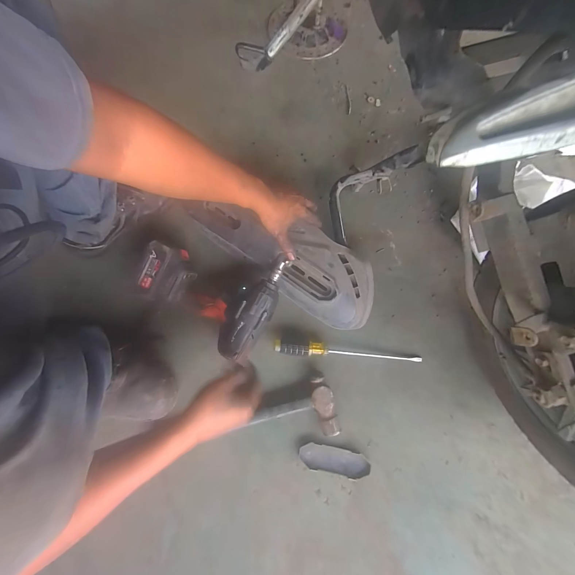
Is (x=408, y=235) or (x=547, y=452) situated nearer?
(x=547, y=452)

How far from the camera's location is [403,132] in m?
0.663

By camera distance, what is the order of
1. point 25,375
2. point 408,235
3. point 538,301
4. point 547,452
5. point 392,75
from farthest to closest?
point 392,75, point 408,235, point 547,452, point 538,301, point 25,375

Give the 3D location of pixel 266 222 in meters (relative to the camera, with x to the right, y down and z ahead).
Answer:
(-0.038, -0.116, 0.490)

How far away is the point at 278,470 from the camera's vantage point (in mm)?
503

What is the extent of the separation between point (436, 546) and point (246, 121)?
96.4 centimetres

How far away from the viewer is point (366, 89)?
0.704 metres

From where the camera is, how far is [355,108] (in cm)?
69.5

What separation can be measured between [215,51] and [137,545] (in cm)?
114.4

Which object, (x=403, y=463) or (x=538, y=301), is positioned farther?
(x=403, y=463)

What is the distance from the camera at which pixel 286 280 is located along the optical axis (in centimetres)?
52.8

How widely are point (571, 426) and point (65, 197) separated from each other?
81.8cm

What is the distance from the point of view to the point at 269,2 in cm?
78.3

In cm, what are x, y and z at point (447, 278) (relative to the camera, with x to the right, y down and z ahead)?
(34.4, -2.0, 59.0)

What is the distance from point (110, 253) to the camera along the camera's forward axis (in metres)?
0.595

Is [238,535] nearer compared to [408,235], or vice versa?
[238,535]

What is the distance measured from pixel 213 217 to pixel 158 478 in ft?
1.633

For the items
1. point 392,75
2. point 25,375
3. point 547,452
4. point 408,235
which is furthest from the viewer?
point 392,75

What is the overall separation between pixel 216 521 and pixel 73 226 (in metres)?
0.584

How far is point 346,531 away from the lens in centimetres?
48.4

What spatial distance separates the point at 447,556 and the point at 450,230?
618mm

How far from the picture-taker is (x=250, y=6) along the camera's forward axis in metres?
0.801

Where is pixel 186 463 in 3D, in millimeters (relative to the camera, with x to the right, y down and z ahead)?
(-182, 316, 490)
